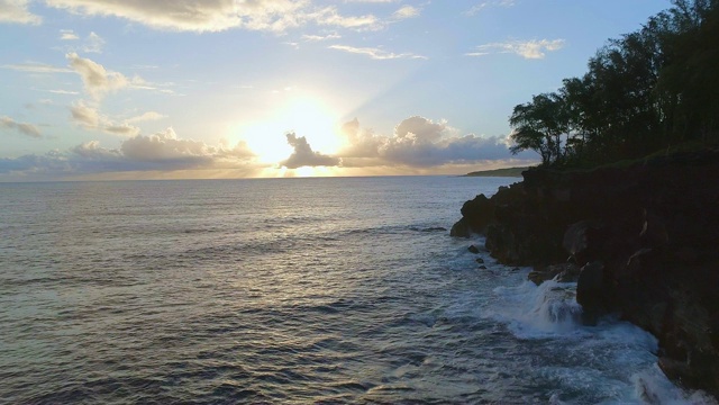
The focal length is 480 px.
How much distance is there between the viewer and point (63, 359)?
2197 centimetres

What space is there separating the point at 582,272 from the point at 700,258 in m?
5.35

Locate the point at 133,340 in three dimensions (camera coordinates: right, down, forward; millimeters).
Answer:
(-11554, 7024, 24500)

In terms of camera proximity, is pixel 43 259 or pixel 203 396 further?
pixel 43 259

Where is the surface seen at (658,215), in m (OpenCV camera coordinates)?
(15.37, 0.66, 24.64)

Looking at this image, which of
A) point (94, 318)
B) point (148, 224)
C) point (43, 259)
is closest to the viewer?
point (94, 318)

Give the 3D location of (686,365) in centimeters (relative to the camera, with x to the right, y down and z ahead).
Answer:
(1247, 618, 1828)

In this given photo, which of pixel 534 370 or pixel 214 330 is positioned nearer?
pixel 534 370

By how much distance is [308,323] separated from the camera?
1081 inches

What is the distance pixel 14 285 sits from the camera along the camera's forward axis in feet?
119

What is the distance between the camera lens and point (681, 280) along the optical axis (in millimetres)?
21422

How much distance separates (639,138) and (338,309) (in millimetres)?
42483

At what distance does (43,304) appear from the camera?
102 feet

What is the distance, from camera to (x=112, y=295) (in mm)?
33250

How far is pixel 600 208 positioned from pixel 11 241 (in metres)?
64.8

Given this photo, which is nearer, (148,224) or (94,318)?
(94,318)

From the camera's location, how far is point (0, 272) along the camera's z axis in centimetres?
4056

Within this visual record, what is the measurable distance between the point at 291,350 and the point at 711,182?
75.5 feet

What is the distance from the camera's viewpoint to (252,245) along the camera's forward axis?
57750mm

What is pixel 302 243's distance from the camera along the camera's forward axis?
60.2m

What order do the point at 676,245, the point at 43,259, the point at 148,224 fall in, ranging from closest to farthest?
the point at 676,245
the point at 43,259
the point at 148,224

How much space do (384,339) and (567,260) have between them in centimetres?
1848

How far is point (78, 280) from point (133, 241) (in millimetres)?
22041
